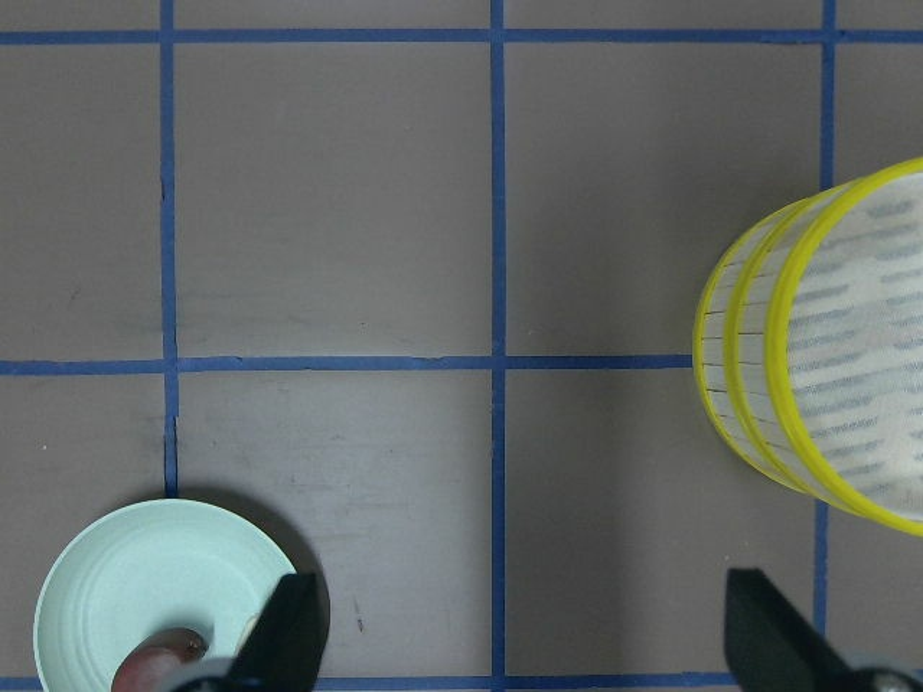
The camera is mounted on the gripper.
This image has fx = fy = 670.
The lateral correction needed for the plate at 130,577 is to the left.
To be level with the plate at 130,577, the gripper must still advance 31.7 cm.
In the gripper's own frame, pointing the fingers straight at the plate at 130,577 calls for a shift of 25.9 cm to the left and 14.5 cm down.
